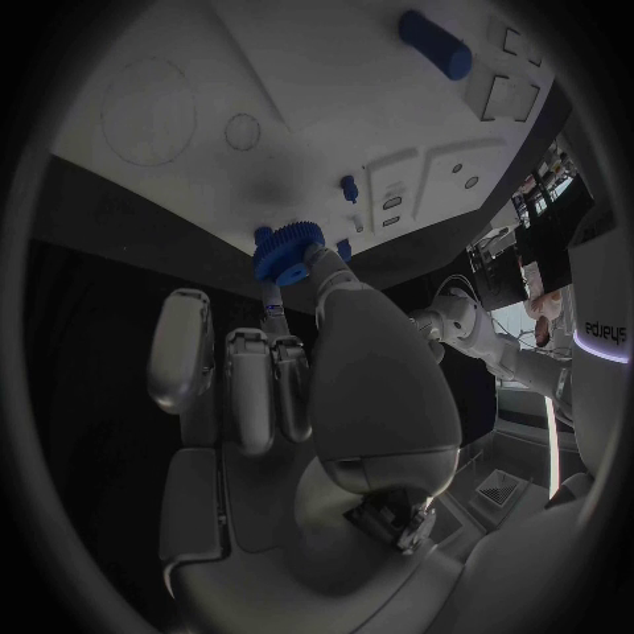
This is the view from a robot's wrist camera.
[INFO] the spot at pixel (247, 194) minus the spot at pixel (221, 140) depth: 49mm.
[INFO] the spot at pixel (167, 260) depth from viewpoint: 166mm.
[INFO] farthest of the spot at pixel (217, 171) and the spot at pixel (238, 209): The spot at pixel (238, 209).
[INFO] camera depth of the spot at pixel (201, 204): 120mm.
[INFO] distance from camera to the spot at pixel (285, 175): 126mm.
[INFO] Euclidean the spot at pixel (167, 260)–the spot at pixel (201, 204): 96mm.
